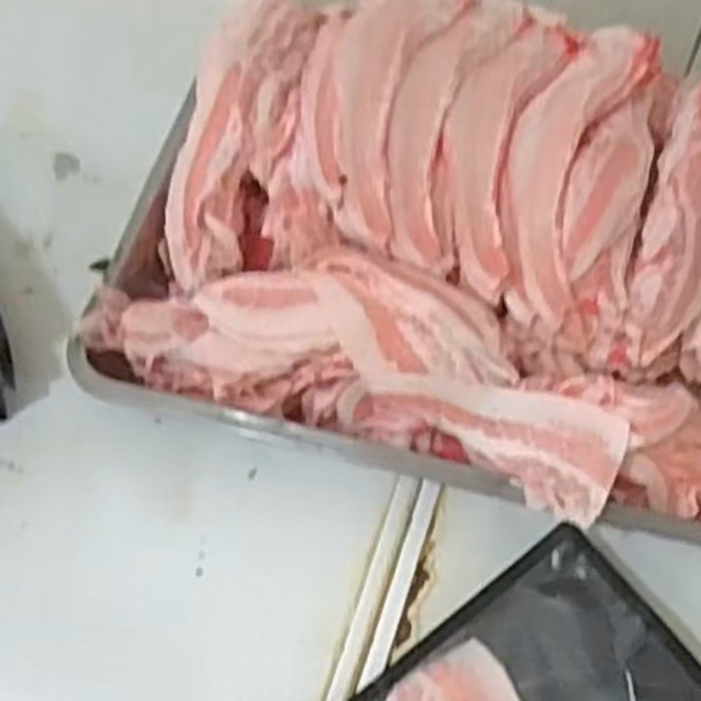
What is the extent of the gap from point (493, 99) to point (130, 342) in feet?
0.900

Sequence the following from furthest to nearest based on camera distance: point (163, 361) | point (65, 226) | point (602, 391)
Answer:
point (65, 226), point (163, 361), point (602, 391)

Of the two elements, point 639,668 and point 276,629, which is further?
point 276,629

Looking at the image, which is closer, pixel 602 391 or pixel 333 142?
pixel 602 391

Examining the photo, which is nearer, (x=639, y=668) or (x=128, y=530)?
(x=639, y=668)

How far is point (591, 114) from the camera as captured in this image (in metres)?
0.620

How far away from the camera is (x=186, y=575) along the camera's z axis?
576 mm

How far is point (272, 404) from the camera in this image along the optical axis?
0.591m

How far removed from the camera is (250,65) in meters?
0.673

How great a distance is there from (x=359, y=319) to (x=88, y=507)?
20.4 cm

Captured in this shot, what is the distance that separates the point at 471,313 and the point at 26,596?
316 mm

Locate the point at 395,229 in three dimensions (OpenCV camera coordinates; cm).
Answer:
(2.9, -7.1, 59.0)

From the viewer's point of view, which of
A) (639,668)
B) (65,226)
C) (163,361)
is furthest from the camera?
(65,226)

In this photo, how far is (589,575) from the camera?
53.3cm

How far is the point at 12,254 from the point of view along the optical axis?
2.253ft

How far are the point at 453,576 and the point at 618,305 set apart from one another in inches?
7.74

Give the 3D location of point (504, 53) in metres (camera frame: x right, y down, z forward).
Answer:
(0.103, -0.190, 0.642)

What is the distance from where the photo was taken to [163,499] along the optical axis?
0.599 meters

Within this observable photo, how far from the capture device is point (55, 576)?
58.1 centimetres

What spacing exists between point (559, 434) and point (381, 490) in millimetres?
121

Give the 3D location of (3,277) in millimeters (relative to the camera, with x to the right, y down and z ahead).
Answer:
(-225, -43, 672)

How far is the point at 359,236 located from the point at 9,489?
0.874ft

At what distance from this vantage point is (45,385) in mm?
641
